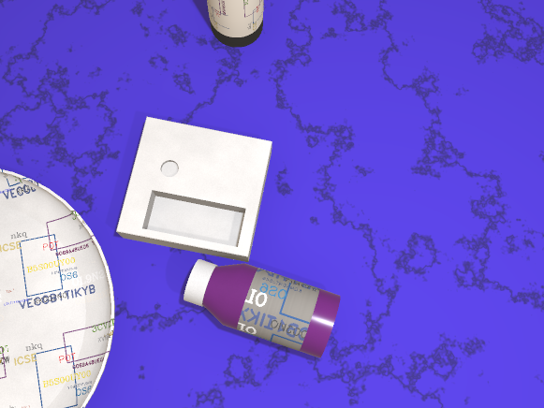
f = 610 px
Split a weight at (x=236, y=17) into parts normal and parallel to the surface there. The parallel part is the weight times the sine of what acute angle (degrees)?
90
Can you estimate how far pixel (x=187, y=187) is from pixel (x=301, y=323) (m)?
0.127
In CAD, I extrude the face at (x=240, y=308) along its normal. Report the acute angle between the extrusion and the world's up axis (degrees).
26
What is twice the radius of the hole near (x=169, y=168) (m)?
0.013
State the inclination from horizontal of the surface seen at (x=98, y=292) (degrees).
24
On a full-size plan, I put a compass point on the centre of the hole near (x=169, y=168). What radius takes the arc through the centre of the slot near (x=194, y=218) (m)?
0.041
